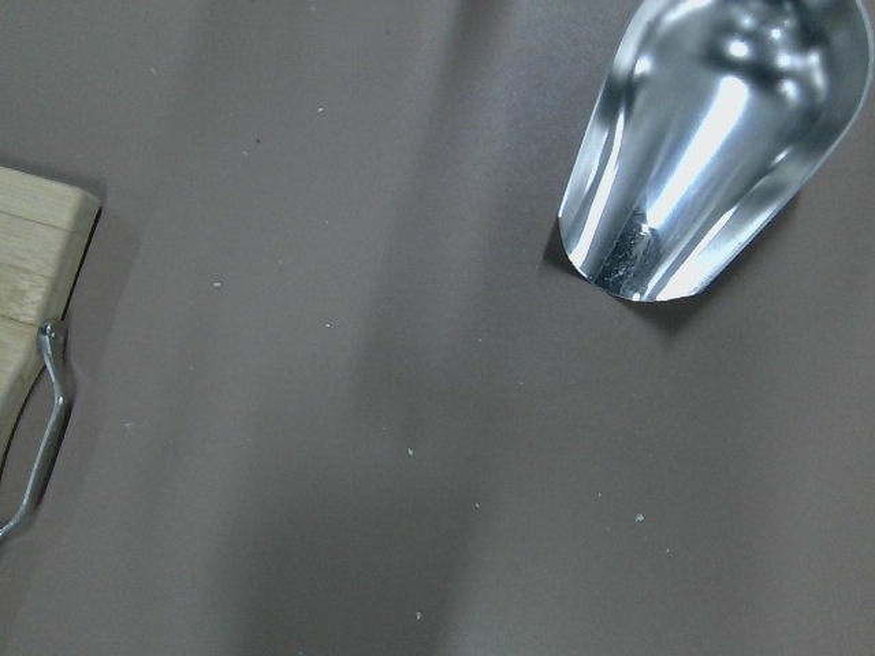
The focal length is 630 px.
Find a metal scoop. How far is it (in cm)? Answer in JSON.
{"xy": [728, 99], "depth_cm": 27.2}
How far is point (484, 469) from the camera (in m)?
0.28
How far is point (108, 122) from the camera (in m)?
0.31
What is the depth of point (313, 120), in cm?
30.4
